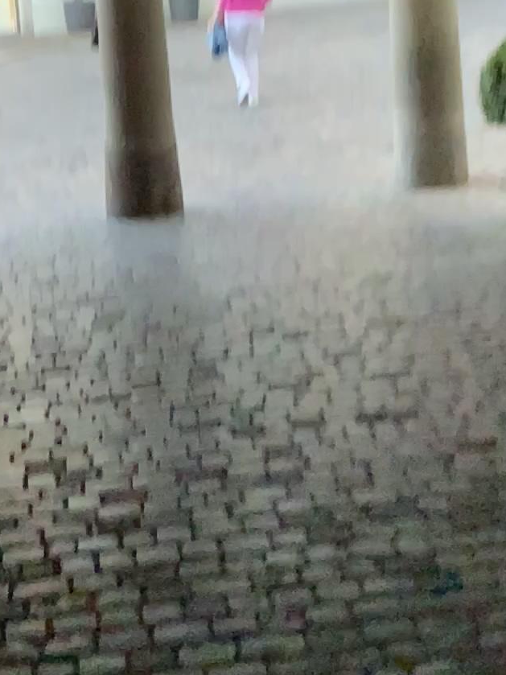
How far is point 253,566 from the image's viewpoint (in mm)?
2897

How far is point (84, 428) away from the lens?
3.73m

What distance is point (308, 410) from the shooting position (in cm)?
378

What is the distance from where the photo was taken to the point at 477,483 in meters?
3.27

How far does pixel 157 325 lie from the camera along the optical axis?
4.65 metres

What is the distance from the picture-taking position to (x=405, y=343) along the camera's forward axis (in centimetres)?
430
